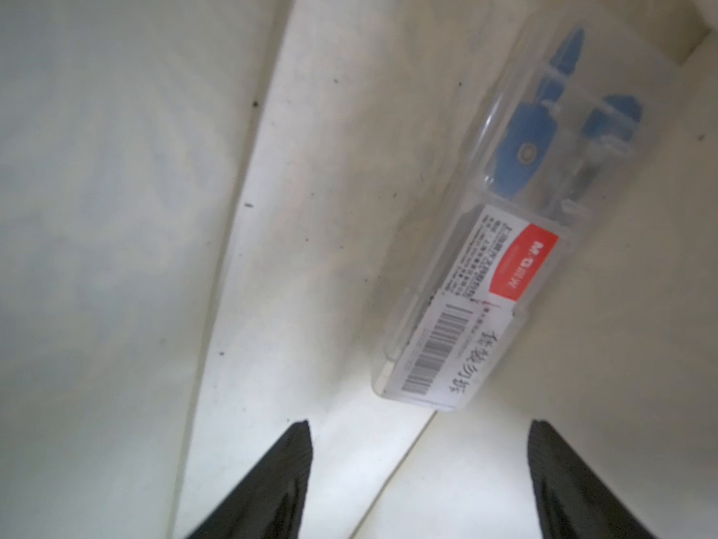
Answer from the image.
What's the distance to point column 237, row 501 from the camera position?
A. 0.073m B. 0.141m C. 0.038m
A.

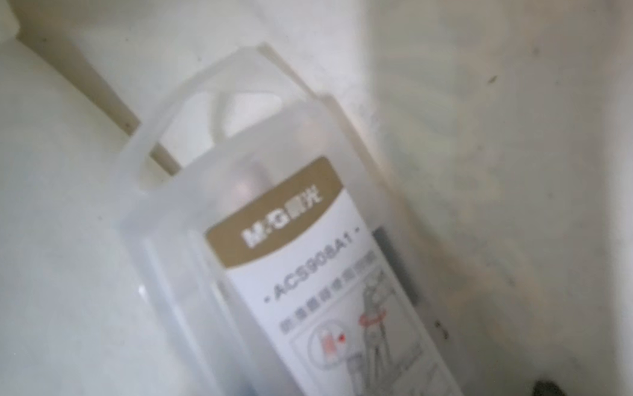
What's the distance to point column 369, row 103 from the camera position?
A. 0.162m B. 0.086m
B.

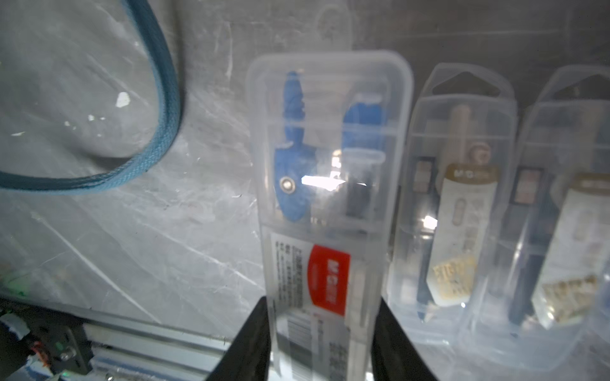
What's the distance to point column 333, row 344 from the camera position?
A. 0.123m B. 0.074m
B.

